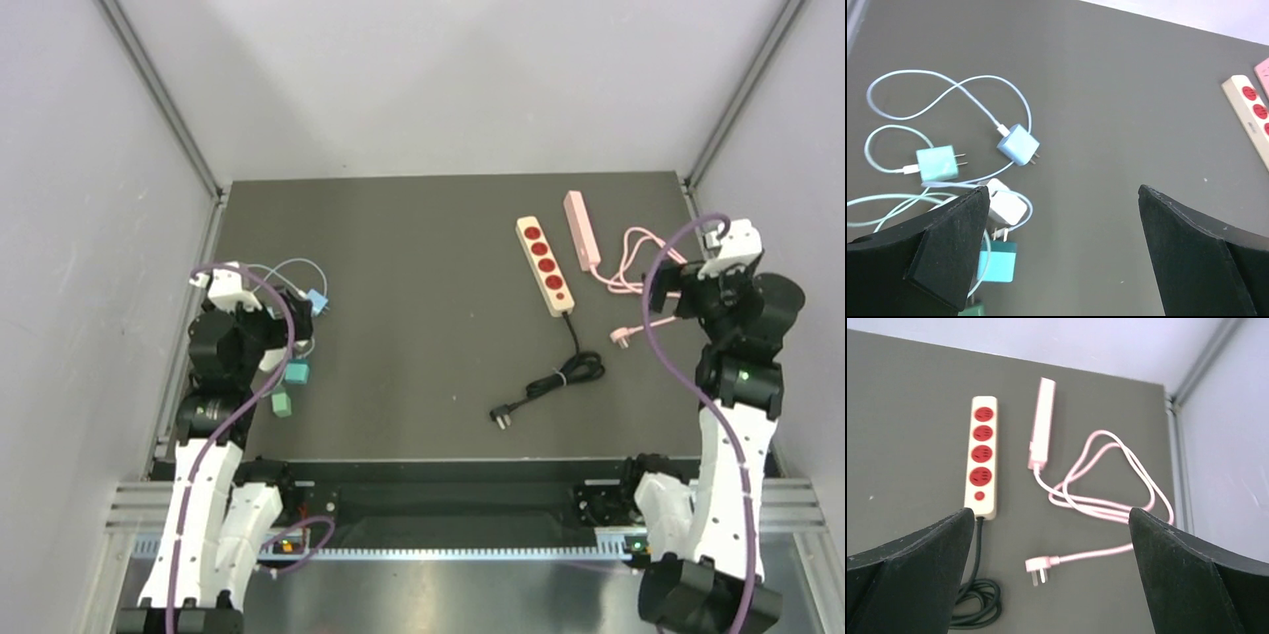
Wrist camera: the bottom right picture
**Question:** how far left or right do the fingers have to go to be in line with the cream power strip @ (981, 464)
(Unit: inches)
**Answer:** 5.0 inches left.

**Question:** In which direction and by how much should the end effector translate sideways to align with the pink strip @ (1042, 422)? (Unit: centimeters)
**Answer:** 2.4 centimeters left.

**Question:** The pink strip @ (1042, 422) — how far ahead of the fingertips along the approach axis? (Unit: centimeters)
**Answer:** 30.4 centimeters.

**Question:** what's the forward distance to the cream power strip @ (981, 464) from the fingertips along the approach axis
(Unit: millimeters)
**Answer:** 220 millimeters.

